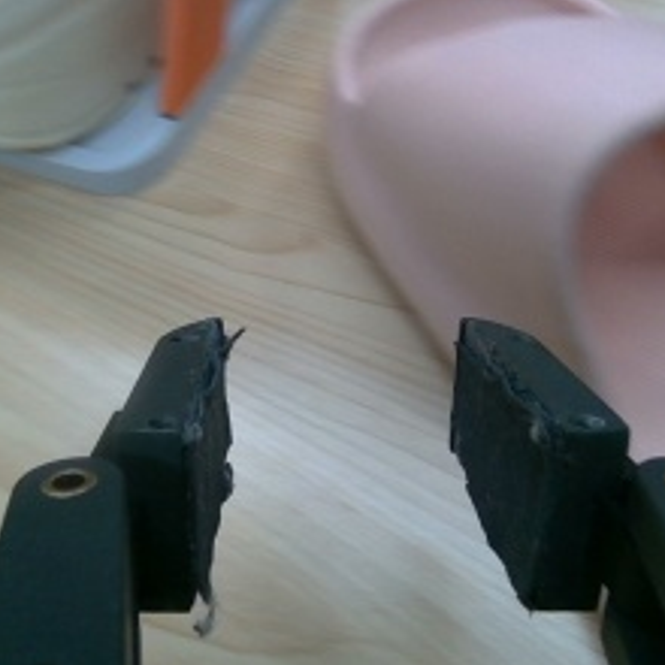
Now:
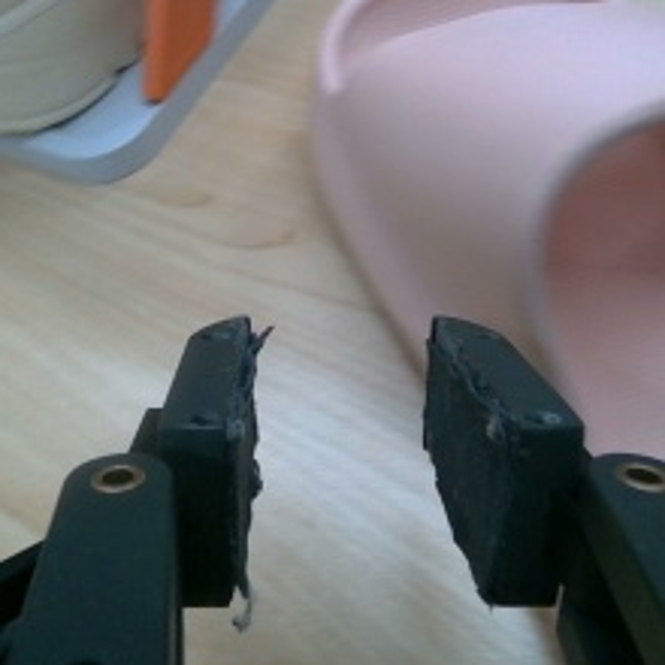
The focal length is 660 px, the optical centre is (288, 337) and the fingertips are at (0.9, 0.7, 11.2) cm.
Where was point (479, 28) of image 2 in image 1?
[492, 41]
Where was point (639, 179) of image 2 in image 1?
[640, 176]
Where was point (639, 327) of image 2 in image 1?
[650, 312]
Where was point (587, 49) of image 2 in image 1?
[597, 59]
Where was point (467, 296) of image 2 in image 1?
[498, 294]
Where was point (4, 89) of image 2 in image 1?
[23, 107]
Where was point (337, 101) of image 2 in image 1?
[354, 110]
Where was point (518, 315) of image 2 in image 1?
[553, 315]
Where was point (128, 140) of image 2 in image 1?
[144, 153]
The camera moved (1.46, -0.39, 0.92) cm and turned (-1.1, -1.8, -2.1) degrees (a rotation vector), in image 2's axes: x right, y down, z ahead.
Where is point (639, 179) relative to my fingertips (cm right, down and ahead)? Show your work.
Match in image 1: (640, 176)
Lens distortion: small
Without the rotation = (640, 176) rotated by (1.1, 1.8, 2.1) degrees = (675, 173)
Disparity in x = 675 - 639 = 36 px
Pixels from centre = 675 - 288 = 387 px
Depth = (focal length * move right - pixels from centre * move ahead) / disparity = (660 * 1.46 - 387 * 0.92) / 36 = (963.6 - 356.04) / 36 = 607.56 / 36 = 16.9 cm
Right of the camera = (x - centre x) * depth / focal length = (639 - 288) * 16.9 / 660 = 9.0 cm
Down from the camera = (y - centre y) * depth / focal length = (179 - 337) * 16.9 / 660 = -4.0 cm
Offset = (right, down, depth) - fingertips = (9.0, -4.0, 16.9) - (0.9, 0.7, 11.2) = (8.1, -4.7, 5.7) cm
Between the fingers? no
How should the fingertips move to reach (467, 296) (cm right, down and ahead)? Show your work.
Match in image 1: (498, 294)
Lens distortion: small
Without the rotation = (498, 294) rotated by (1.1, 1.8, 2.1) degrees = (523, 289)
Disparity in x = 523 - 467 = 56 px
Pixels from centre = 523 - 288 = 235 px
Depth = (focal length * move right - pixels from centre * move ahead) / disparity = (660 * 1.46 - 235 * 0.92) / 56 = (963.6 - 216.2) / 56 = 747.4 / 56 = 13.3 cm
Right of the camera = (x - centre x) * depth / focal length = (467 - 288) * 13.3 / 660 = 3.6 cm
Down from the camera = (y - centre y) * depth / focal length = (296 - 337) * 13.3 / 660 = -0.8 cm
Offset = (right, down, depth) - fingertips = (3.6, -0.8, 13.3) - (0.9, 0.7, 11.2) = (2.7, -1.5, 2.1) cm
Between the fingers? no
